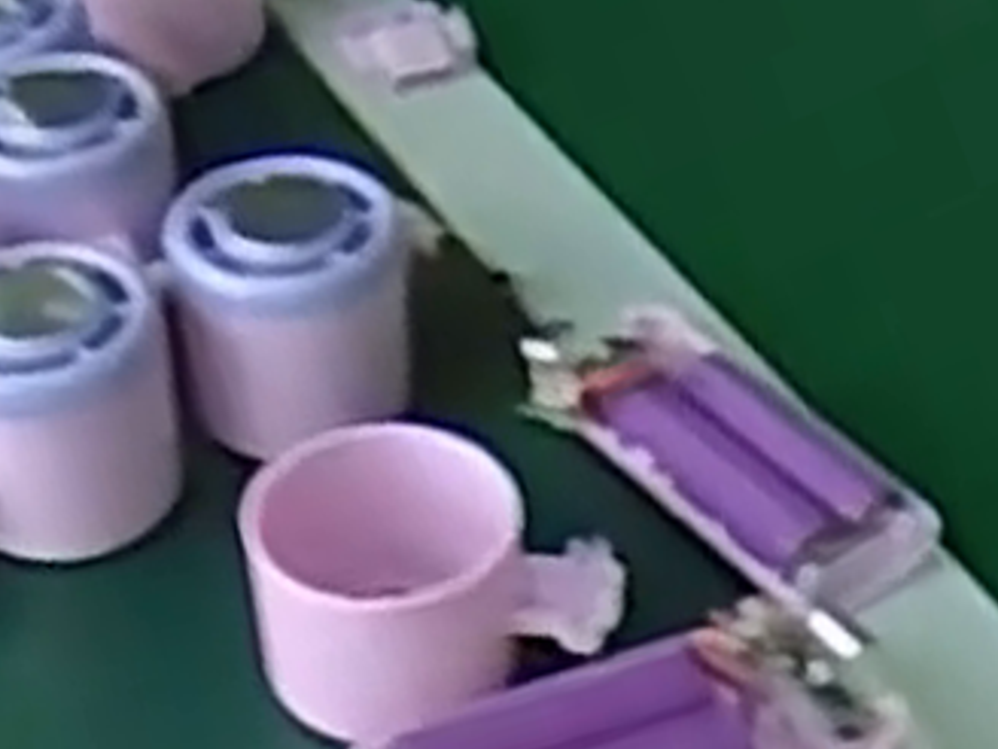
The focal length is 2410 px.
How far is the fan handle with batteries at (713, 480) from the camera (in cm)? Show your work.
Endpoints: (565, 331), (893, 591)
Actual span ≈ 9.8 cm
Span in the image = √((893 - 565)² + (591 - 331)²) = 419 px
Distance from the camera = focal length × actual span / span in the image = 2410 × 9.8 / 419 = 56.4 cm
